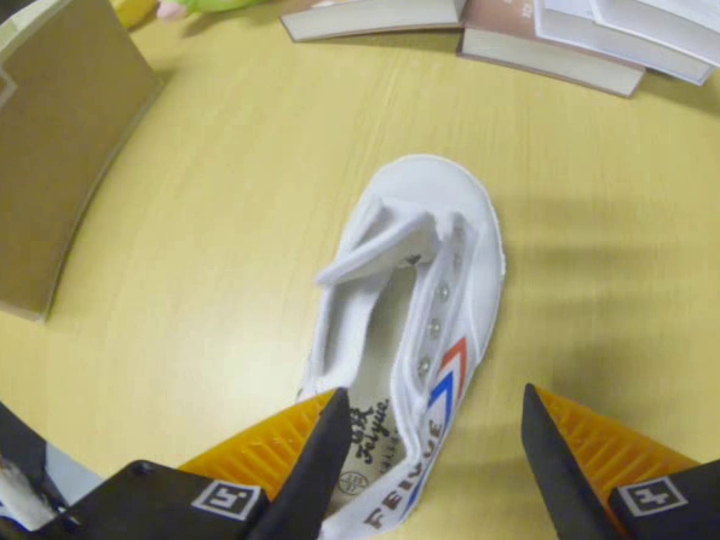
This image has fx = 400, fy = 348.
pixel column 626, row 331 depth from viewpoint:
8.3 in
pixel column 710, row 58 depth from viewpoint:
7.4 in
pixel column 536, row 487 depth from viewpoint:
7.5 in
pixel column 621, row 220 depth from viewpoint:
9.2 in
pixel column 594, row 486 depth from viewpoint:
2.9 in
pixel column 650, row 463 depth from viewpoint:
2.9 in
